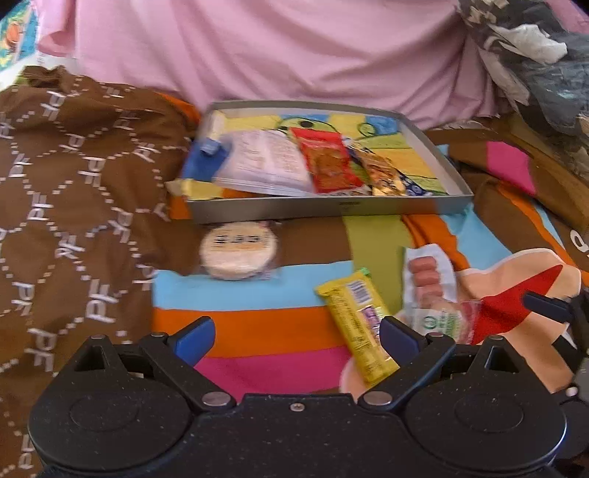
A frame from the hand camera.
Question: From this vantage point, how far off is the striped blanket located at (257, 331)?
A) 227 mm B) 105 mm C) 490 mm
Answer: A

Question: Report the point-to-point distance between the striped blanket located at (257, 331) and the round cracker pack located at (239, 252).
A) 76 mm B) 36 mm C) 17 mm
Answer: A

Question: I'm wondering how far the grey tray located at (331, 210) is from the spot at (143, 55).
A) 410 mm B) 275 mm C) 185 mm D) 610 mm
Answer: A

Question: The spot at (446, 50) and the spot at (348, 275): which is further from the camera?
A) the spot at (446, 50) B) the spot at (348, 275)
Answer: A

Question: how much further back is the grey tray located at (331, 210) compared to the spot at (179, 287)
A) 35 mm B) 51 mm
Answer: B

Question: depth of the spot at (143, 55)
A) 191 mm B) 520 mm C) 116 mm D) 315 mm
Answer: D

